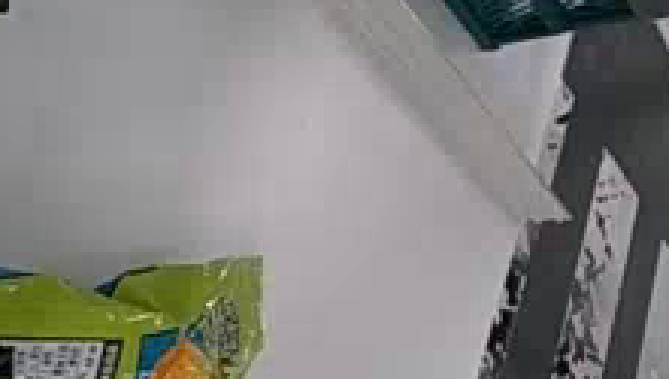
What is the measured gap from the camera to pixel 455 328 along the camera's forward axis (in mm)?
541

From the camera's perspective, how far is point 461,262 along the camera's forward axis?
0.548 metres

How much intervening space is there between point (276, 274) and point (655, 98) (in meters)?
3.185

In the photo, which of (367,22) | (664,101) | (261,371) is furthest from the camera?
(664,101)

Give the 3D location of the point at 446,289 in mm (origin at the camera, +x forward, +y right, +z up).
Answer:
(533, 86, -78)

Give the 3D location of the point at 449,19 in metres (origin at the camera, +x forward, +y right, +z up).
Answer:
(0.541, 0.090, 0.137)

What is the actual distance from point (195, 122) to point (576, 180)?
2.392m

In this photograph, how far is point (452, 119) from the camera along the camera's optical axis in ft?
1.715

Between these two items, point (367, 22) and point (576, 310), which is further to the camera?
point (576, 310)

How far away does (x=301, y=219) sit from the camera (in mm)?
417

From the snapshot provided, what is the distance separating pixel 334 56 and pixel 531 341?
6.622ft

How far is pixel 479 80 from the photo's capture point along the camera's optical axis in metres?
0.575

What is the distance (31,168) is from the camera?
0.287m

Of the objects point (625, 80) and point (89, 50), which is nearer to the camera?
point (89, 50)

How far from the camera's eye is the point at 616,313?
279.6cm

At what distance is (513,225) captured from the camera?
0.608 metres

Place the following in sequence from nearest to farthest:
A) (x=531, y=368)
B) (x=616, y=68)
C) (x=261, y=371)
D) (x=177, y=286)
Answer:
(x=177, y=286) < (x=261, y=371) < (x=531, y=368) < (x=616, y=68)

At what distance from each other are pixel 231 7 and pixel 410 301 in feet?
0.824

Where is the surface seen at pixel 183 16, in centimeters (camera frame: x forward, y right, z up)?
(35.3, -8.4, 9.5)

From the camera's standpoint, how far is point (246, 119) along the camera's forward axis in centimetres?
38.5

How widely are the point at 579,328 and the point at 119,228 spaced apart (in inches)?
97.58

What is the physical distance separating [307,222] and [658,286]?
10.308 feet

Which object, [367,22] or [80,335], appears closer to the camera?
[80,335]
